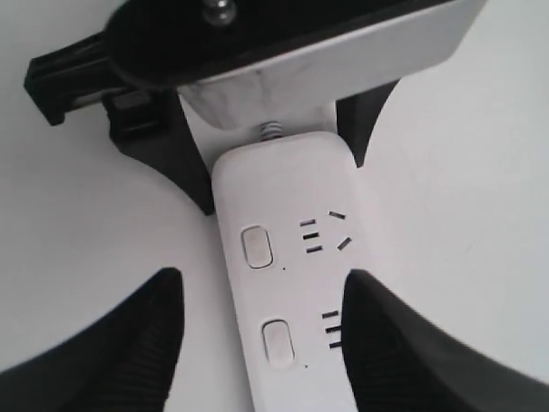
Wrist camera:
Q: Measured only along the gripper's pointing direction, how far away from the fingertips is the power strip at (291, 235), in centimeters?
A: About 8.3 cm
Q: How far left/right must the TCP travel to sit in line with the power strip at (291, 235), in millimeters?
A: 15 mm right
